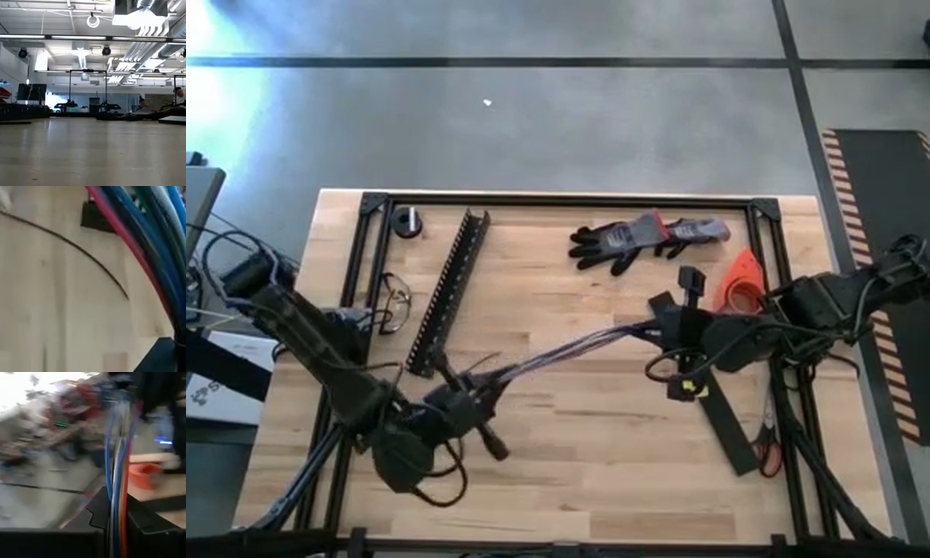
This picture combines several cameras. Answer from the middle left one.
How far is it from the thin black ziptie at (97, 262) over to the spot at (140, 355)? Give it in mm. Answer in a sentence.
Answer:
Measured in 3D, the distance from the thin black ziptie at (97, 262) to the spot at (140, 355) is 158 millimeters.
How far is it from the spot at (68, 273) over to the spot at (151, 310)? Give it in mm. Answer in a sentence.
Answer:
Measured in 3D, the distance from the spot at (68, 273) to the spot at (151, 310) is 129 millimeters.
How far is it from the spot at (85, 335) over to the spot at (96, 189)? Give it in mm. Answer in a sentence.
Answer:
Measured in 3D, the distance from the spot at (85, 335) to the spot at (96, 189) is 394 millimeters.
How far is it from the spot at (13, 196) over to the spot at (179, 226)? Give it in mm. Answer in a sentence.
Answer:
Measured in 3D, the distance from the spot at (13, 196) to the spot at (179, 226) is 555 millimeters.
